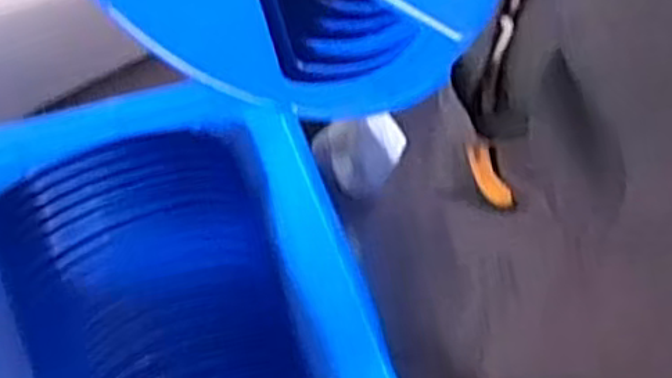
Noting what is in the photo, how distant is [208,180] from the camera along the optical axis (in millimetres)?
934

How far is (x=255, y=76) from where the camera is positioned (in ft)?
1.931

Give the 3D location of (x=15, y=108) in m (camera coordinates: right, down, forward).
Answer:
(-0.440, -0.110, 1.122)

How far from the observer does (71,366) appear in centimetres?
88.7

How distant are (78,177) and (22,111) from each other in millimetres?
294

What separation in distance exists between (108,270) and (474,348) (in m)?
0.527

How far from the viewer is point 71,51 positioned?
1.108 m

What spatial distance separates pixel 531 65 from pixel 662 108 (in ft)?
0.623

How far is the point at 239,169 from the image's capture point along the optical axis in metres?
0.945

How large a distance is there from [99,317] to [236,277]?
0.541 ft

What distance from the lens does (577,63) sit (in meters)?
0.272

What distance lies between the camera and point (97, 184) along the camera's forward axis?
906 millimetres

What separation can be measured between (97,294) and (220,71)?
16.21 inches

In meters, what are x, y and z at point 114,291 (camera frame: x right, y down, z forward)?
(-0.252, 0.116, 0.922)

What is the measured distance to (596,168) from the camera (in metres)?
0.262

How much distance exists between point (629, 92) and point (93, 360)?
30.30 inches

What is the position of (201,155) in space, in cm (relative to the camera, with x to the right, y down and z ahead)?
(-15.3, -3.7, 94.0)

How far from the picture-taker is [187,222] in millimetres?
932
